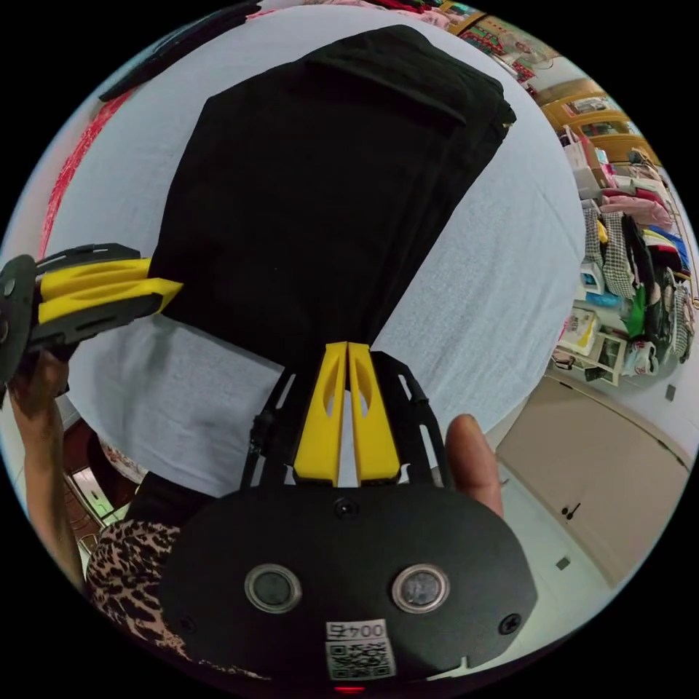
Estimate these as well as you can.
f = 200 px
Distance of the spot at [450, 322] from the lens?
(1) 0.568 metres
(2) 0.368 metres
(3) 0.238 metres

3

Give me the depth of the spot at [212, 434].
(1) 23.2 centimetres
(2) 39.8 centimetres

1

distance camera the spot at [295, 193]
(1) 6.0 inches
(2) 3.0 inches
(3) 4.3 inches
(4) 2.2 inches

1

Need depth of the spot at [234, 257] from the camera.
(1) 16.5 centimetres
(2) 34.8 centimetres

1

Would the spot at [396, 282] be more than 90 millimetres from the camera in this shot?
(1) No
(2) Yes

2

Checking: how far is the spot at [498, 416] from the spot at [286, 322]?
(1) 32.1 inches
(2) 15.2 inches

2

